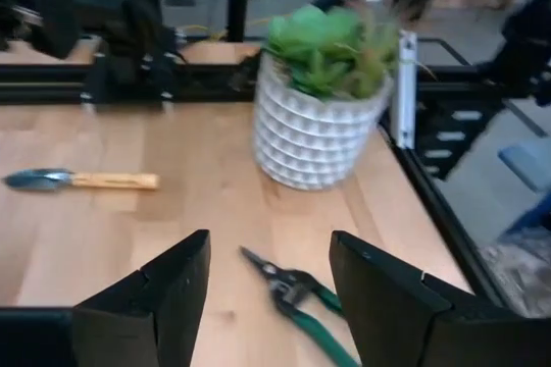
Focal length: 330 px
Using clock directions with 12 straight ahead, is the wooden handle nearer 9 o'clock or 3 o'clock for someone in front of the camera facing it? 3 o'clock
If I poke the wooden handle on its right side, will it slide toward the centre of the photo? No
